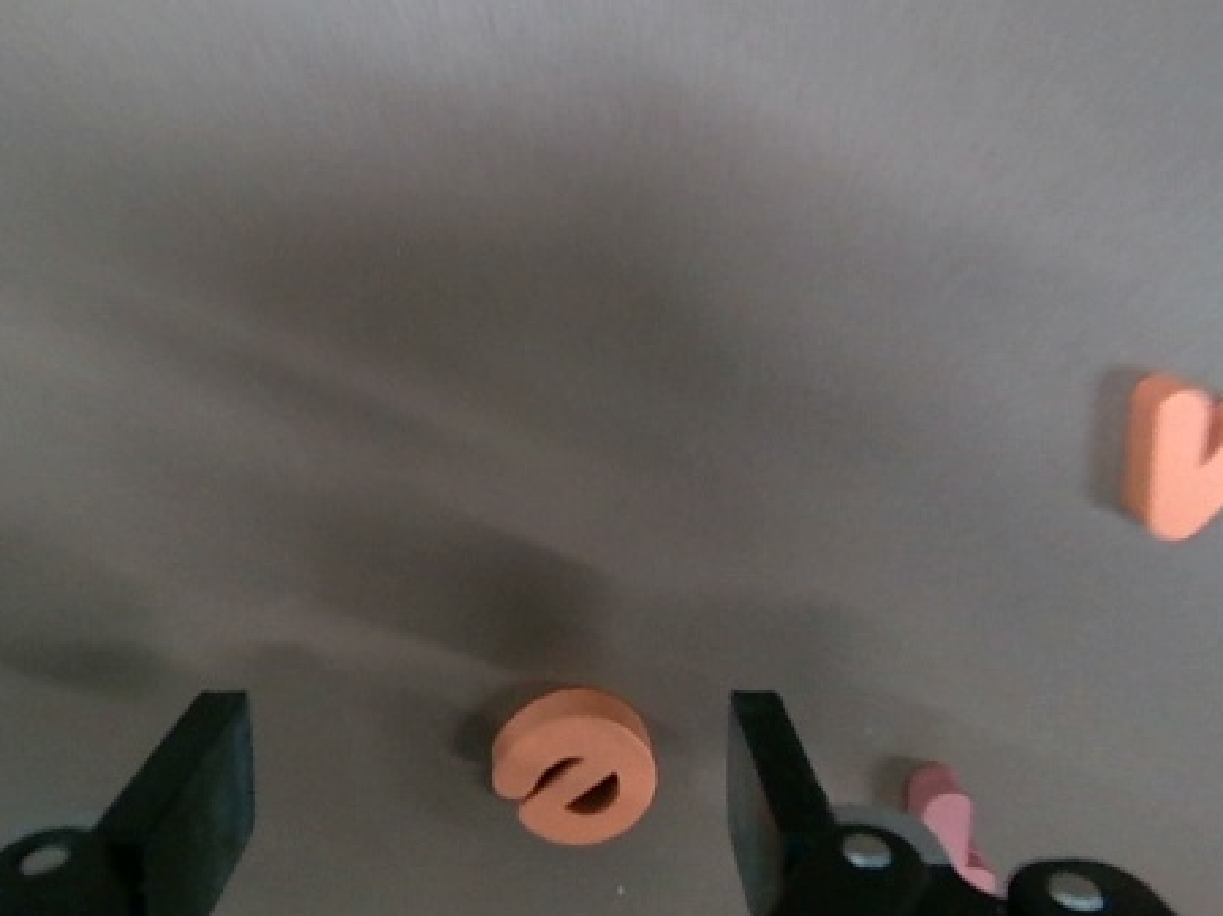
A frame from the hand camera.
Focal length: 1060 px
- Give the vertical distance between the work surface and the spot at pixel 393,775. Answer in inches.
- 0.0 in
